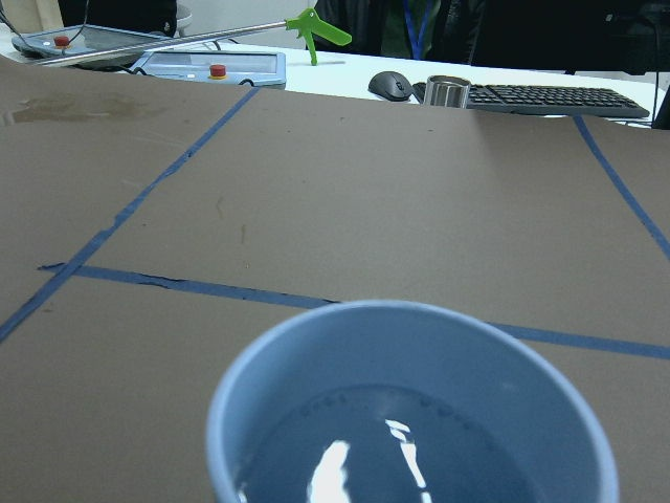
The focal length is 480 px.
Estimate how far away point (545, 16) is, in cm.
61.7
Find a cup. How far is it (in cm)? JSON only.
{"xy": [445, 91], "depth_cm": 62.7}
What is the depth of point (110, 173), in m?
0.410
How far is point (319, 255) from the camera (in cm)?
32.9
